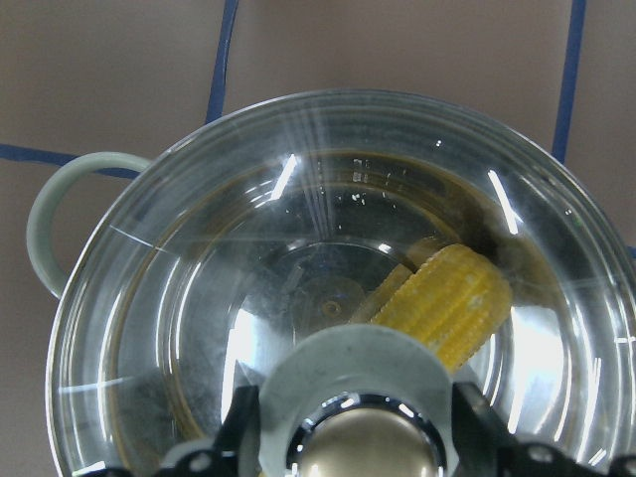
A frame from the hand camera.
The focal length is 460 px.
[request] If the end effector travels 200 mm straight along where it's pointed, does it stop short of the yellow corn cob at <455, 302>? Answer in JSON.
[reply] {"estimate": false}
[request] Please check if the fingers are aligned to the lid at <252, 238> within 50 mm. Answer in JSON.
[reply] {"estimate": false}
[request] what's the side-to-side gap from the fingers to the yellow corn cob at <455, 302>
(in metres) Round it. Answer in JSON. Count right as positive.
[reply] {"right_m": 0.06}
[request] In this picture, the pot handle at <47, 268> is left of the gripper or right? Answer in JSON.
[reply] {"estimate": "left"}
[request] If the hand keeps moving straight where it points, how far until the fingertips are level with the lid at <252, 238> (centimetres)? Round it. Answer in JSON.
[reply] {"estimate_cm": 11}
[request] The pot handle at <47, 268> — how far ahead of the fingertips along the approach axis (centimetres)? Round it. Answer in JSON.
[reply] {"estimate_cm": 4}
